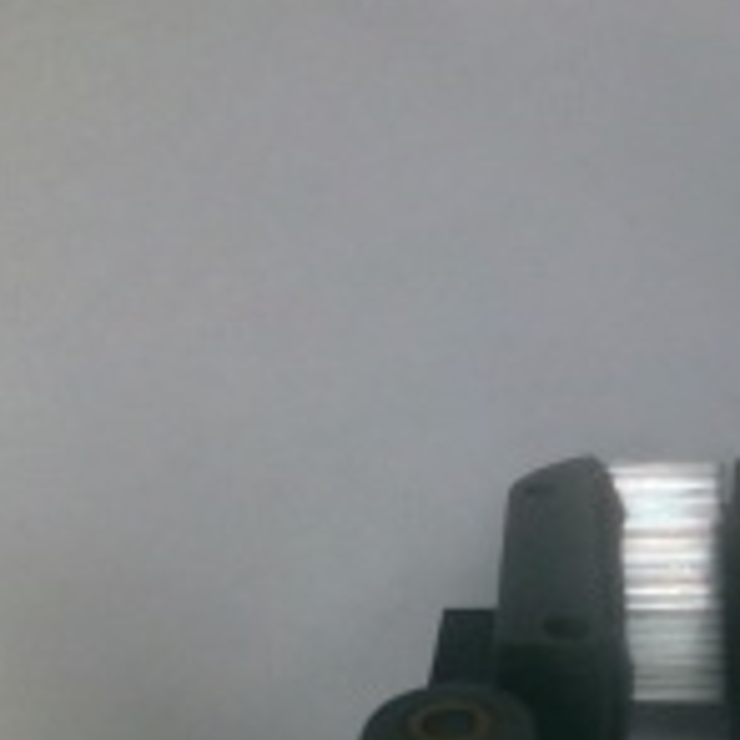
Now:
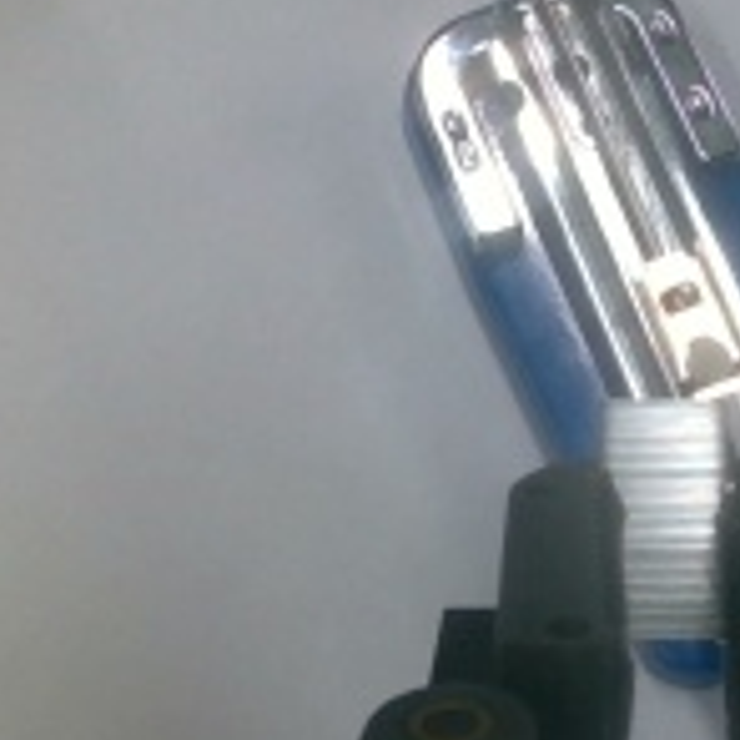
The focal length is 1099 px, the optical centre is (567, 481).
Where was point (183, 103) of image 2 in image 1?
out of view
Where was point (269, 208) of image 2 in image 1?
out of view
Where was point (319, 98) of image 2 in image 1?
out of view
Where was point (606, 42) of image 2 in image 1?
out of view
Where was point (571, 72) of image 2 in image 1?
out of view
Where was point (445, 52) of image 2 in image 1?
out of view
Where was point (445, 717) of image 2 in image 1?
on the gripper
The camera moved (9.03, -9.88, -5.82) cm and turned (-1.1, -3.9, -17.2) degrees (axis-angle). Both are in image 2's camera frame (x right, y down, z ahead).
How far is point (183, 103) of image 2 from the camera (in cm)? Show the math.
Same point in image 1: out of view, so can't triangulate
Estimated depth ≈ 22.3 cm
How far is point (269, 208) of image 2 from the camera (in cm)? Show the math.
Same point in image 1: out of view, so can't triangulate
Estimated depth ≈ 21.6 cm
